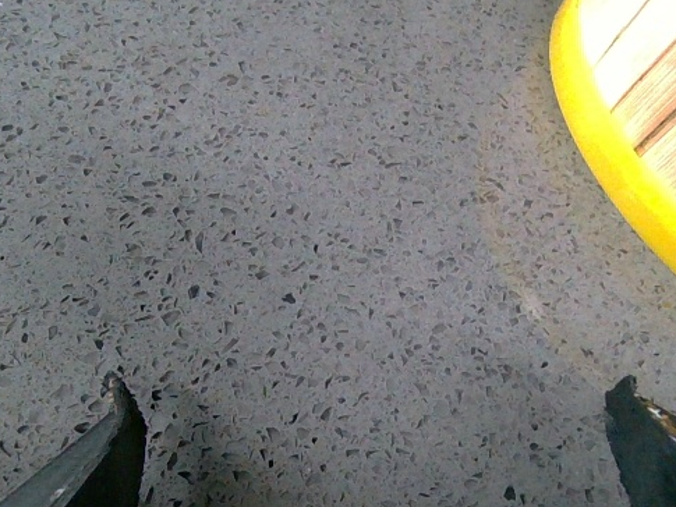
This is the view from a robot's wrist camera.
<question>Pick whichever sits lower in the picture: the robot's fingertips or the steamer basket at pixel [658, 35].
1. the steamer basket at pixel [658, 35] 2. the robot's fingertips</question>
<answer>2</answer>
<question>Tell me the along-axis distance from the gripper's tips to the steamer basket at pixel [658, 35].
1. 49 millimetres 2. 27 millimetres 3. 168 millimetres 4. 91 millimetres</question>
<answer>4</answer>
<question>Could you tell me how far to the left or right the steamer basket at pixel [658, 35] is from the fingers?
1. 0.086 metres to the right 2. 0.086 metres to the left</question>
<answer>1</answer>
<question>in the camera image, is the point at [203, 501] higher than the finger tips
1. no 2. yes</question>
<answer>1</answer>
